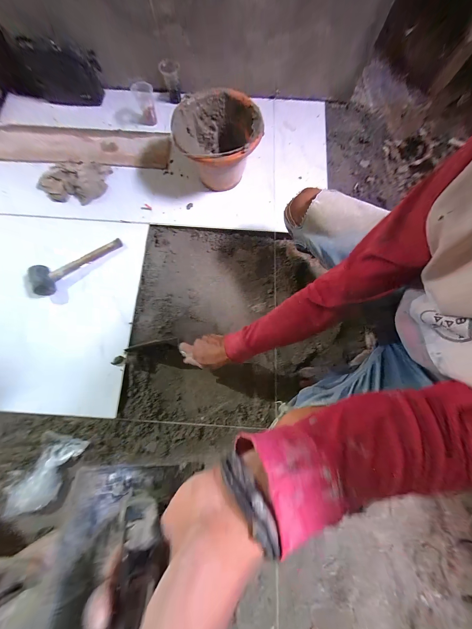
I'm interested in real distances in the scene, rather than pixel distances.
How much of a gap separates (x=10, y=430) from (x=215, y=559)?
80.4 cm

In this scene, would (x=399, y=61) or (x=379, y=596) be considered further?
(x=399, y=61)

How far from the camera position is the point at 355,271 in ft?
1.014

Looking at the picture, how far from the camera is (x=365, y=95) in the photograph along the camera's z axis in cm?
89.0

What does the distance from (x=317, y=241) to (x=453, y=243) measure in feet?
0.972

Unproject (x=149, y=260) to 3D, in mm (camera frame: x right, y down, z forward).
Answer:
(-284, -179, 690)

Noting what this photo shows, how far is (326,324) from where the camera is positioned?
38.8 centimetres

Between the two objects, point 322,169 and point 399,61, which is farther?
point 399,61

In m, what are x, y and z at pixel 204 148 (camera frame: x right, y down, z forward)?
(-0.106, -0.560, 0.706)

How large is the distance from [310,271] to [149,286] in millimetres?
519

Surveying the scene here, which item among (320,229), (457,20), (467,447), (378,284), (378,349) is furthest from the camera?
(457,20)

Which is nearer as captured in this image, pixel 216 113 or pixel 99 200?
pixel 216 113

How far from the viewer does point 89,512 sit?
0.587 ft

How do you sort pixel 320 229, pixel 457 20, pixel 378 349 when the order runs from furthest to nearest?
pixel 457 20, pixel 320 229, pixel 378 349

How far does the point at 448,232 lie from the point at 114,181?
2.976 feet

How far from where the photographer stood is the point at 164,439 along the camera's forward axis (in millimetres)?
581

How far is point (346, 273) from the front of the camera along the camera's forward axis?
0.319 metres

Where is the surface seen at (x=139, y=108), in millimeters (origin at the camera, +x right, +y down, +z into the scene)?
(-382, -816, 832)

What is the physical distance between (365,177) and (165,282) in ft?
2.647

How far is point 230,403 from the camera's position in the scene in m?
0.606

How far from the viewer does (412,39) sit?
885mm

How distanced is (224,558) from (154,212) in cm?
81.6

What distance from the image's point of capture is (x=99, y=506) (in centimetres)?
18.3
